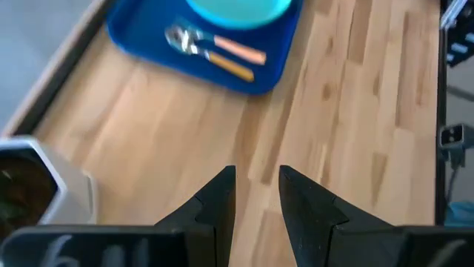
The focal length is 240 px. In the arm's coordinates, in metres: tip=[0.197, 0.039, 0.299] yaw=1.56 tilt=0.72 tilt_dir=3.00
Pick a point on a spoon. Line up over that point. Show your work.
Spoon: pixel (180, 40)
Where the gripper would land: (224, 213)
Offset right in the image ≈ -0.096 m
Offset up in the image ≈ 0.326 m
Image right, in the arm's axes = (cos(yaw), sin(yaw)) = (cos(1.56), sin(1.56)) = (0.011, 1.000)
Image up, in the arm's axes = (-sin(yaw), cos(yaw)) = (-1.000, 0.011)
Move = offset right × image right + offset up × image up = -0.096 × (0.011, 1.000) + 0.326 × (-1.000, 0.011) = (-0.327, -0.092) m
New position = tip + move = (0.197, 0.039) + (-0.327, -0.092) = (-0.130, -0.053) m
Distance to move = √((-0.327)² + (-0.092)²) = 0.340 m
Already lined up (within 0.02 m)? 0.340 ≥ 0.02, so no
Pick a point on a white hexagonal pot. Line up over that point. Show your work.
White hexagonal pot: pixel (71, 210)
Where the gripper would land: (224, 213)
Offset right in the image ≈ -0.187 m
Offset up in the image ≈ -0.003 m
Image right, in the arm's axes = (cos(yaw), sin(yaw)) = (cos(1.56), sin(1.56)) = (0.011, 1.000)
Image up, in the arm's axes = (-sin(yaw), cos(yaw)) = (-1.000, 0.011)
Move = offset right × image right + offset up × image up = -0.187 × (0.011, 1.000) + (-0.003) × (-1.000, 0.011) = (0.001, -0.187) m
New position = tip + move = (0.197, 0.039) + (0.001, -0.187) = (0.198, -0.148) m
Distance to move = √(0.001² + (-0.187)²) = 0.187 m
Already lined up (within 0.02 m)? 0.187 ≥ 0.02, so no
